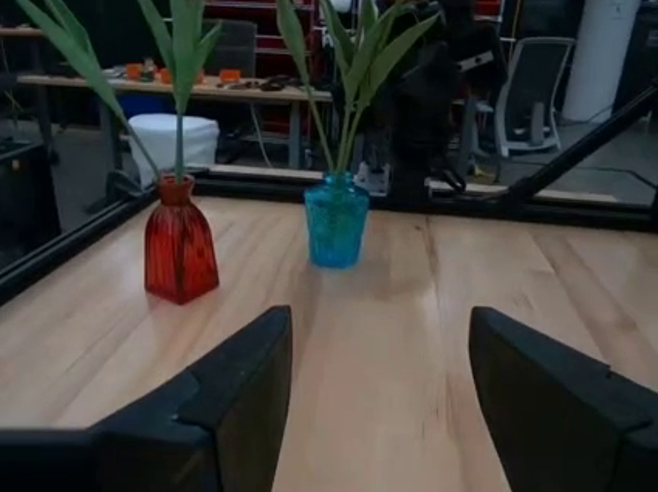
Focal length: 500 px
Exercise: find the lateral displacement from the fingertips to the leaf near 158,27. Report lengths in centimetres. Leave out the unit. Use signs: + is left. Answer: 17.6
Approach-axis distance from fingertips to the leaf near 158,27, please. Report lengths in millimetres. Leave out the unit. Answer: 388
